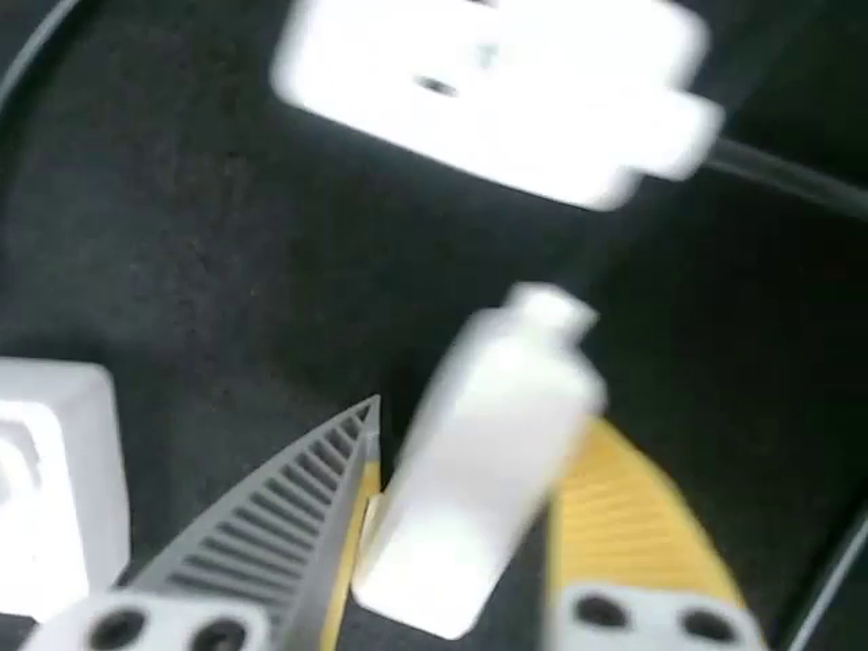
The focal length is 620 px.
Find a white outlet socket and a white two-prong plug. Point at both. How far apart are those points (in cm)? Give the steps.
White outlet socket: pixel (502, 88), depth ≈ 9.8 cm
White two-prong plug: pixel (475, 503), depth ≈ 9.9 cm
Offset across the image ≈ 6.6 cm
Depth offset = 9.9 − 9.8 = 0.1 cm
Total distance = √(offset across the image² + depth offset²) = √(6.6² + 0.1²) = 6.6 cm
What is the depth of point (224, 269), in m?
0.117
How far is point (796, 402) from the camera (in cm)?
11.6
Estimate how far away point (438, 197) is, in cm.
10.9
